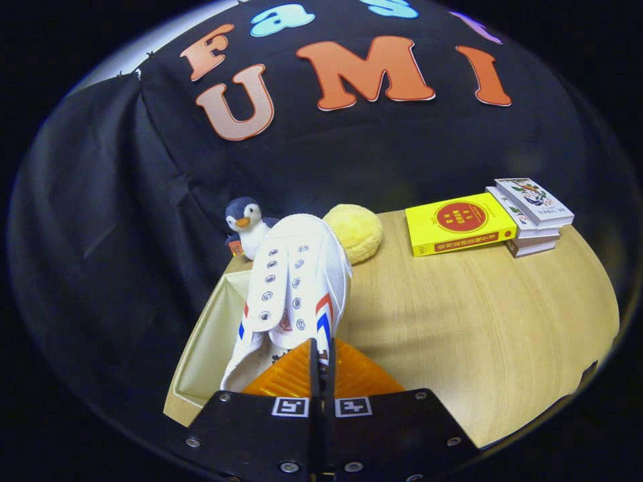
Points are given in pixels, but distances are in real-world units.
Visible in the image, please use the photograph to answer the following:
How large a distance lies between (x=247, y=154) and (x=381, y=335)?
0.767m

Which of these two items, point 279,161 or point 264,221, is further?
point 279,161

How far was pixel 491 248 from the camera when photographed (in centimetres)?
41.8

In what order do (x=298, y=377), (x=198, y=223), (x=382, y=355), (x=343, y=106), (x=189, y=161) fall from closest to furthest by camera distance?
(x=298, y=377), (x=382, y=355), (x=343, y=106), (x=189, y=161), (x=198, y=223)

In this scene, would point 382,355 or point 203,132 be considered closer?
point 382,355

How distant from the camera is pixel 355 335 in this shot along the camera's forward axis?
359mm

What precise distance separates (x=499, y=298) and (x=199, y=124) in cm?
109.8

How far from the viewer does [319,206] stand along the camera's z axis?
0.792 meters

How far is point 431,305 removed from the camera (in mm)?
362

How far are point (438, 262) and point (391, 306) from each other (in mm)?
166

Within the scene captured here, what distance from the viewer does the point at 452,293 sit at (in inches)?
14.36

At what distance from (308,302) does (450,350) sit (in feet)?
0.966

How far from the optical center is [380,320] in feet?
1.216

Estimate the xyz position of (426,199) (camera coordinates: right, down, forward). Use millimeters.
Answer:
(355, -165, 672)

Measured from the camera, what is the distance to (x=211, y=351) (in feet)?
0.843

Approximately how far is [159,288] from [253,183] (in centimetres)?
62.9

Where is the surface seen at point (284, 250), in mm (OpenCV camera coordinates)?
(-30, 9, 177)

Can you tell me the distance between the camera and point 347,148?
63.3 centimetres

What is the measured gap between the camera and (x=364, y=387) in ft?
0.255

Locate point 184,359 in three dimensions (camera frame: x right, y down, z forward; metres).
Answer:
(-0.182, 0.175, 0.207)

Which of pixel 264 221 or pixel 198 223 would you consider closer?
pixel 264 221

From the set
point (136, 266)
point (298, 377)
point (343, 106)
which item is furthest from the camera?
point (136, 266)

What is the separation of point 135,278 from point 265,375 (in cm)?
86.3
